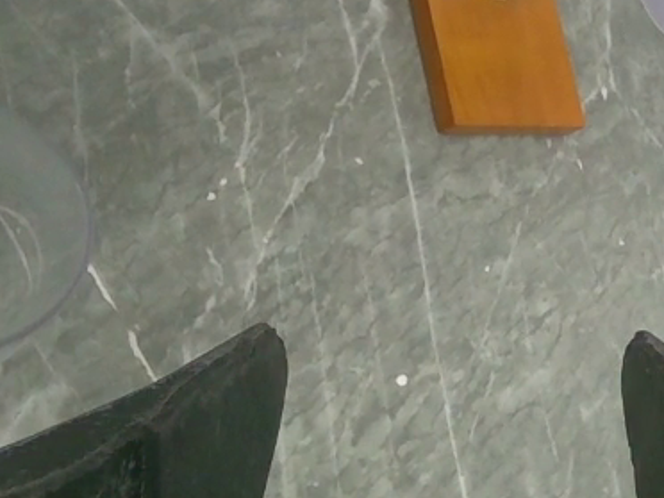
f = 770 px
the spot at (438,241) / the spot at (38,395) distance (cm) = 23.3
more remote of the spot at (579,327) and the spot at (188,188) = spot at (579,327)
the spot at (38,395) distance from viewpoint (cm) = 36.3
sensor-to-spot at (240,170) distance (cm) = 43.0
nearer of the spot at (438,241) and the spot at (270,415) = spot at (270,415)
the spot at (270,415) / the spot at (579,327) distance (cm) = 41.5
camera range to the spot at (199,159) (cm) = 42.0
